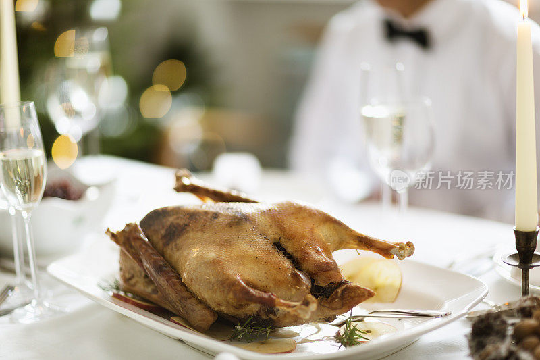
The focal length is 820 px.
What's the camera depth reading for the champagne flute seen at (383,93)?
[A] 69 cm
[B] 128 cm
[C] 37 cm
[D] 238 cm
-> B
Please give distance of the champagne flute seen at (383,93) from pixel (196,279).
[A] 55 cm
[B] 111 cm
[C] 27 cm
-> A
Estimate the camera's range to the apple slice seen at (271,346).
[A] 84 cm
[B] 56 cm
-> A
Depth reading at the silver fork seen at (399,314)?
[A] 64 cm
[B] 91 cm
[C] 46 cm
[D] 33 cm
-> B
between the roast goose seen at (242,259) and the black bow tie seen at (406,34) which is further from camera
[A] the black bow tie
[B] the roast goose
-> A
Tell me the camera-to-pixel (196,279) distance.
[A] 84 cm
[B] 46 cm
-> A
